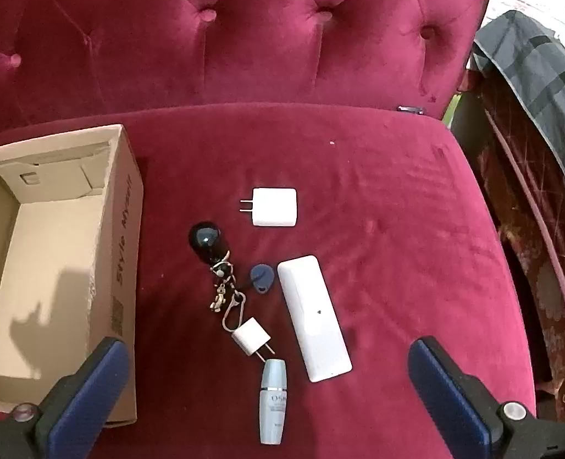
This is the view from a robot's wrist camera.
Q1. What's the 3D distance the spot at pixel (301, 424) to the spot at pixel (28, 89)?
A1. 667 mm

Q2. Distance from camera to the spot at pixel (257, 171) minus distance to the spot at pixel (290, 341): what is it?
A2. 101 mm

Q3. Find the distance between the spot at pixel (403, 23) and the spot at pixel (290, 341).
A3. 490 mm

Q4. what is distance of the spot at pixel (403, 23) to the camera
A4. 442 mm

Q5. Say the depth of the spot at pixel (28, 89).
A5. 444 mm

